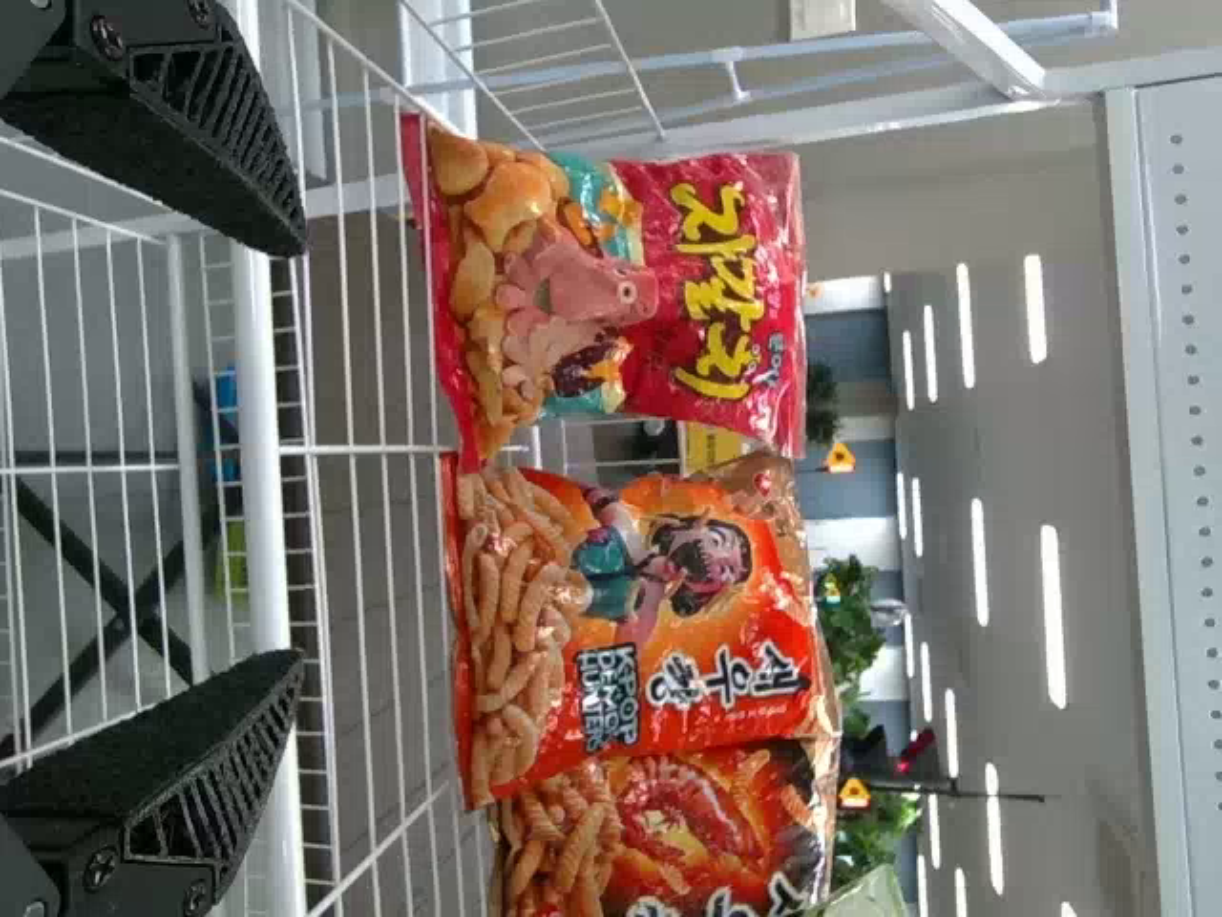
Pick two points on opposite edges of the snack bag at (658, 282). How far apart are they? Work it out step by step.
Physical size ≈ 20.7 cm
Edges: (432, 292), (802, 277)
Size in pixels = √((802 − 432)² + (292 − 277)²) = 370 px
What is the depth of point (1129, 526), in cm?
40.5
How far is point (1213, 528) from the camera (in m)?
0.394
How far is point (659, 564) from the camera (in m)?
0.388
